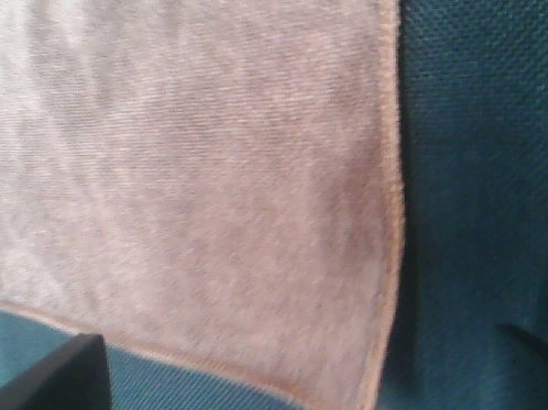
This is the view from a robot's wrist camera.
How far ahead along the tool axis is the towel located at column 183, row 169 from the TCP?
Estimated 9 centimeters.
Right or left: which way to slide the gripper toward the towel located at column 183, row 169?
Left, no doubt.
